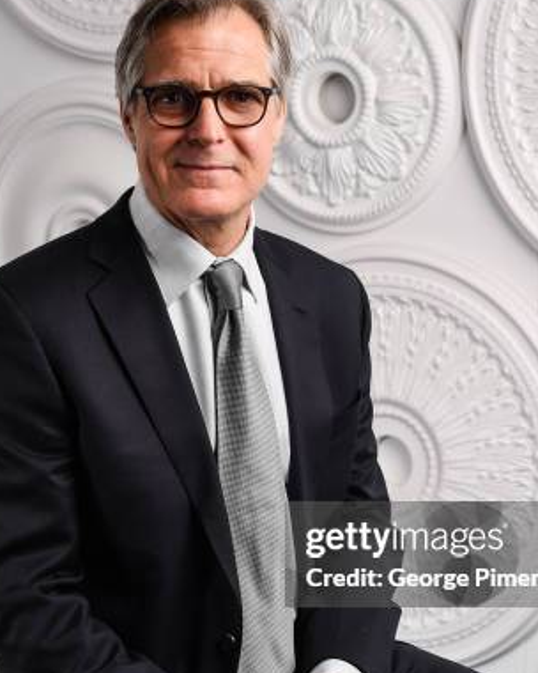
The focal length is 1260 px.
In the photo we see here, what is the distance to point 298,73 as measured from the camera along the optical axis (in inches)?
94.2

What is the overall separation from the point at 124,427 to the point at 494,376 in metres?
1.00

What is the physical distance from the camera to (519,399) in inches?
90.0

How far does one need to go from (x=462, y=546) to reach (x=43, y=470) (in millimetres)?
1123

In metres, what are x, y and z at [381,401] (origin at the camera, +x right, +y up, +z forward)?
(0.21, -0.12, 2.39)

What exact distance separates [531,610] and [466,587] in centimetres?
13

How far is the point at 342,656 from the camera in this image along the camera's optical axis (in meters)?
1.58

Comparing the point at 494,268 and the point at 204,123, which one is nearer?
the point at 204,123

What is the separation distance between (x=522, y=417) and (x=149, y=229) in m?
0.94

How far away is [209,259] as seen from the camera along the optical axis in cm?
162

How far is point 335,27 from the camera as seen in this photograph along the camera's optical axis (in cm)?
235

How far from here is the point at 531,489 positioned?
2278mm

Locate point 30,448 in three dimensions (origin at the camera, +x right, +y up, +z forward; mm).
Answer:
(-279, -132, 1484)

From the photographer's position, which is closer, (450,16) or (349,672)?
(349,672)

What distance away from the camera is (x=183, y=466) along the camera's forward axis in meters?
1.52

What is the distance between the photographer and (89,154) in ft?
8.69

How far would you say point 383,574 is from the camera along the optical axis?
5.58ft

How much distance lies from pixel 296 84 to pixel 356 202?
250 millimetres

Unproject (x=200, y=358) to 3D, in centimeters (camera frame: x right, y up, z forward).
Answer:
(-9, -3, 160)

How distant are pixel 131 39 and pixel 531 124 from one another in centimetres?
87

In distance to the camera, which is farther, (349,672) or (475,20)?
(475,20)
